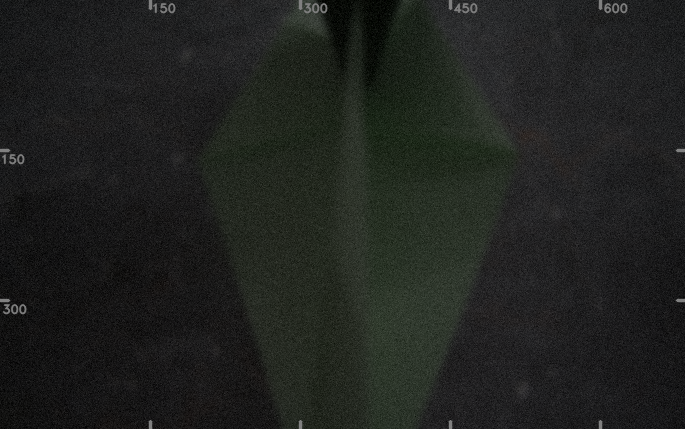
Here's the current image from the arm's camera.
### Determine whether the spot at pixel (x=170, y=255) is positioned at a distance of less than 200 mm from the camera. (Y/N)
Y

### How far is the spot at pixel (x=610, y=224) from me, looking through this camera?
122 mm or so.

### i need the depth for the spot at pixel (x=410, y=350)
Estimated at 103 mm.

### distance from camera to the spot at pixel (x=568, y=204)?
I'd estimate 121 mm.

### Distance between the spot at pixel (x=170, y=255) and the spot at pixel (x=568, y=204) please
Best guess: 185 mm.

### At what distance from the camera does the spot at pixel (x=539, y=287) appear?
Roughly 114 mm.

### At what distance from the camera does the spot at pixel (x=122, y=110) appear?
Its depth is about 103 mm.

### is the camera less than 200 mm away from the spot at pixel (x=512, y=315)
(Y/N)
Y

